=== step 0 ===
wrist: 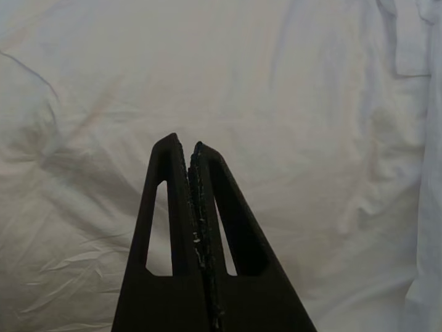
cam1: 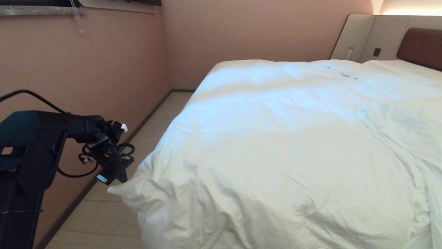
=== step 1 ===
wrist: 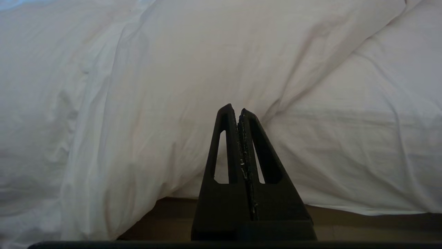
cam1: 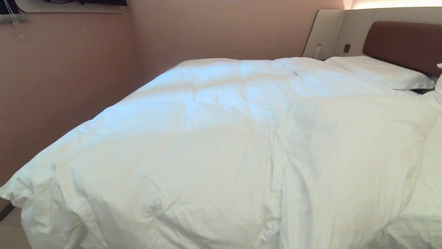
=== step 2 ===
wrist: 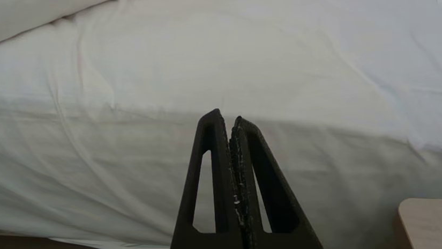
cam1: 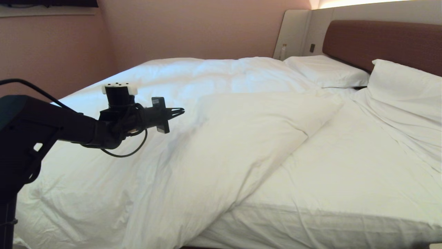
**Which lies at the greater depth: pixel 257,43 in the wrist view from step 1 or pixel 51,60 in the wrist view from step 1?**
pixel 51,60 in the wrist view from step 1

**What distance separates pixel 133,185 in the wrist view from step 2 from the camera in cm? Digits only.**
38.2

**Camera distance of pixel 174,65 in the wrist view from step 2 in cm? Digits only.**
37.3

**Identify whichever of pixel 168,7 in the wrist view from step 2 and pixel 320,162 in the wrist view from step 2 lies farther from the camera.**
pixel 168,7 in the wrist view from step 2

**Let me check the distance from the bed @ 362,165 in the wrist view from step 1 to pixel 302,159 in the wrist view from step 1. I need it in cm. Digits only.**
9.7

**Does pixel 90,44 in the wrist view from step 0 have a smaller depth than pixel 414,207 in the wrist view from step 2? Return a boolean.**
False

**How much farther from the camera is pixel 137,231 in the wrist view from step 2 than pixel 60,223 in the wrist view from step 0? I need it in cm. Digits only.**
6.7

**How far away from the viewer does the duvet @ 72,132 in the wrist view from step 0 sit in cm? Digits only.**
34.8

